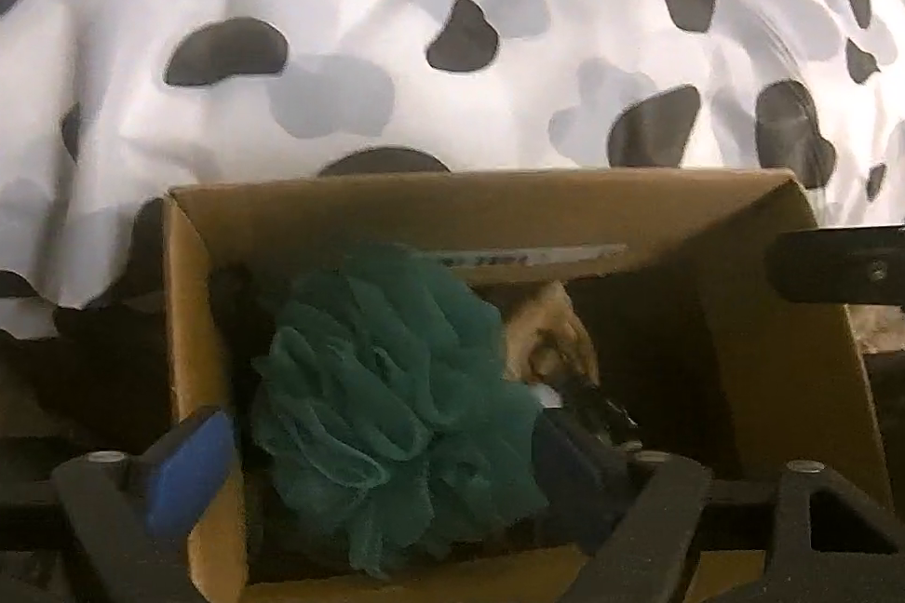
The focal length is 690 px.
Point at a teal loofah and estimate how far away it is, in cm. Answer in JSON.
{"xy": [390, 422], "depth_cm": 22.5}
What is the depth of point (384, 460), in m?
0.227
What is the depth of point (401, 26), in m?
0.285
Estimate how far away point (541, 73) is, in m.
0.296
